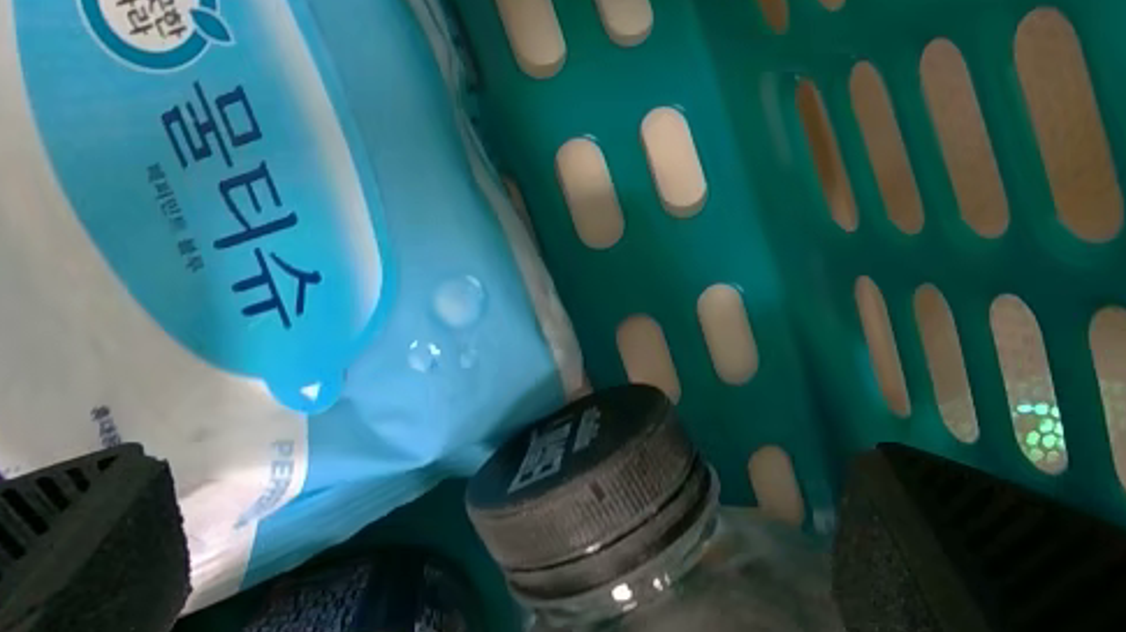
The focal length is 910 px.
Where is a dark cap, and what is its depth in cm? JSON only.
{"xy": [601, 484], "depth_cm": 14.1}
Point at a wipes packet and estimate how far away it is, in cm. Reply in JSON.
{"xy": [167, 197], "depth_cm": 13.9}
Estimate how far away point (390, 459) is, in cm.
15.5
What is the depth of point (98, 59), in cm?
13.3
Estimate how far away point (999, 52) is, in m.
0.10
